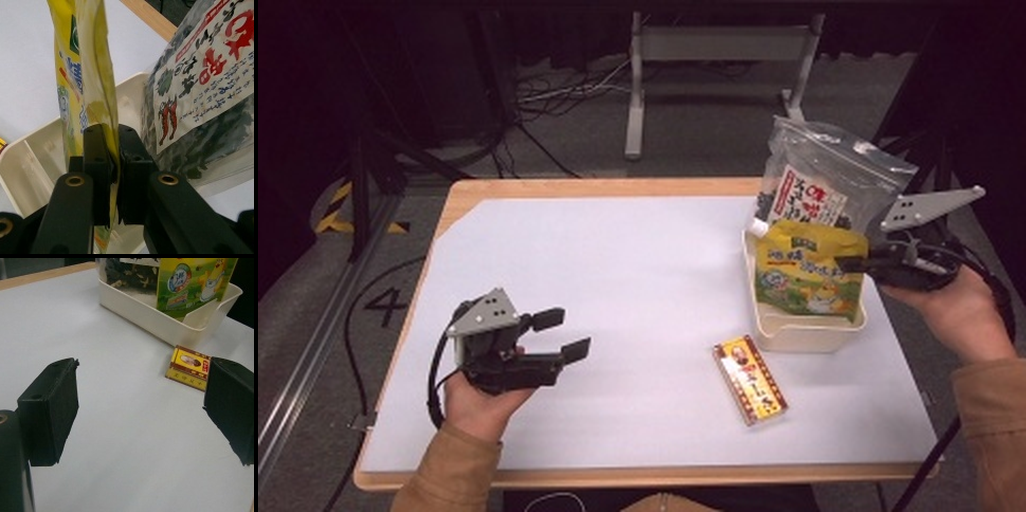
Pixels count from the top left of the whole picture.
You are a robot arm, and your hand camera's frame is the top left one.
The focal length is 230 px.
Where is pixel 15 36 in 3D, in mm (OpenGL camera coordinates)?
(-179, 146, -345)

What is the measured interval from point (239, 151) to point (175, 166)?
0.056m

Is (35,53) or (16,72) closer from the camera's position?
(16,72)

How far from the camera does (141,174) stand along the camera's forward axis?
0.079m

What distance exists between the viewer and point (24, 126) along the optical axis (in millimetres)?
283

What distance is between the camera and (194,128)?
174 millimetres

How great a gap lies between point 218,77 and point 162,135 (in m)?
0.070

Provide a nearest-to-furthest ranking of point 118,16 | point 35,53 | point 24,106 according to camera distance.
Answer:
point 24,106, point 35,53, point 118,16

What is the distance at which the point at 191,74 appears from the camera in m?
0.193

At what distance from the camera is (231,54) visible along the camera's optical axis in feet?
0.518

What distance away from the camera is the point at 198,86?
18.0 centimetres

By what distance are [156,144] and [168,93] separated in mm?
48

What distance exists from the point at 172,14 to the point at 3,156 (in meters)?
1.703

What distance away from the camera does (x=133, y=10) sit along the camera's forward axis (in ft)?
1.504

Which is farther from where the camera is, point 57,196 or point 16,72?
point 16,72

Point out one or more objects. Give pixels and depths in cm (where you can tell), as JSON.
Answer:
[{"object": "yellow pouch", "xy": [85, 68]}, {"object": "tub", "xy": [28, 163], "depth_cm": 24.4}]

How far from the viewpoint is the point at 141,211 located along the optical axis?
0.269ft

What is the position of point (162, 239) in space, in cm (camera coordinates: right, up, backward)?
(1.0, -3.3, -7.0)
